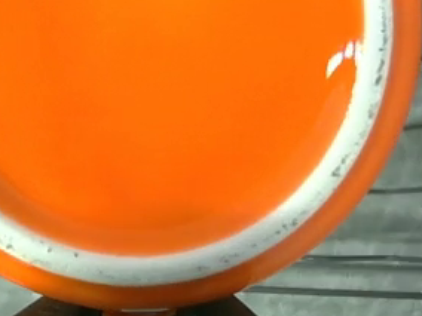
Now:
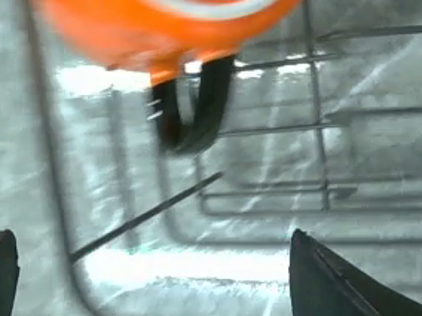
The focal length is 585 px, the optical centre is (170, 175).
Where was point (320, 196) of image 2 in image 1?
hidden
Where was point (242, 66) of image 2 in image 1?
hidden
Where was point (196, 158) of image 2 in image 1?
hidden
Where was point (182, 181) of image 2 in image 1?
hidden
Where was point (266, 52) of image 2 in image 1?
hidden
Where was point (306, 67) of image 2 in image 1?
hidden
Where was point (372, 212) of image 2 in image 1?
[309, 267]
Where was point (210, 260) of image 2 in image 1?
hidden
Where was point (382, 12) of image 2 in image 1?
hidden
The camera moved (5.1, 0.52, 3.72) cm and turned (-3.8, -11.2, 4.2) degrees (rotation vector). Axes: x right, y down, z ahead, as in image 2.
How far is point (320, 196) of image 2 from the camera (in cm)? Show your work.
Match in image 1: hidden, so can't triangulate
Depth by eye ≈ 29.3 cm
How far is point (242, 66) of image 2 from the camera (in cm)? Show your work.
Match in image 1: hidden, so can't triangulate
Depth by eye ≈ 29.5 cm
